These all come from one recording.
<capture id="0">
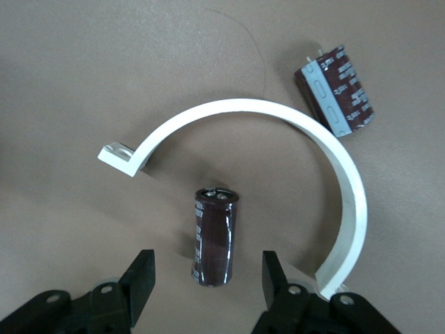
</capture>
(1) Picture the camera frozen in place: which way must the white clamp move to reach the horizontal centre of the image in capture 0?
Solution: left
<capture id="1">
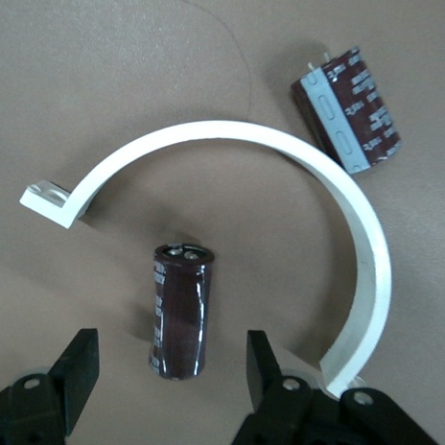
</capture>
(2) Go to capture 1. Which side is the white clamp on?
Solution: right
